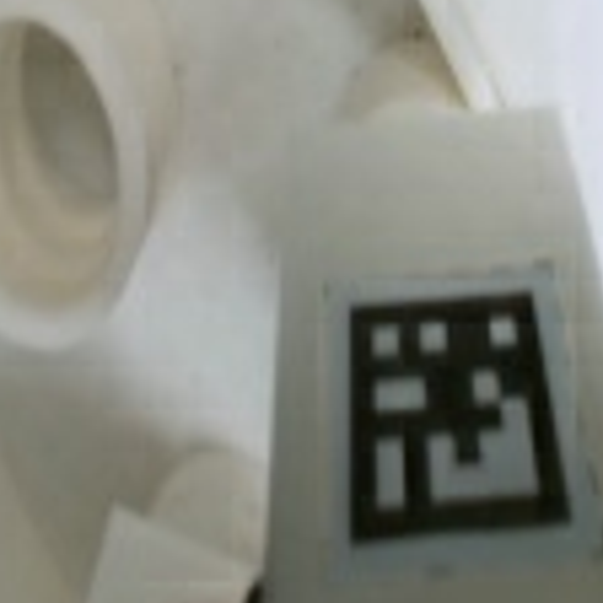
Check: the spot at (40, 314) nearer than 350 mm to camera? Write 1 for yes and 0 for no. -> 1
In this photo, does the spot at (94, 401) lie less than 90 mm from the point the shot was taken from? Write 1 for yes and 0 for no. -> 0
What is the direct line distance between the spot at (40, 314) and the spot at (83, 24) (millimeters)? Reply in plain English. -> The distance is about 28 mm.
Check: the spot at (67, 476) nearer than 100 mm to camera? Write 1 for yes and 0 for no. -> 0
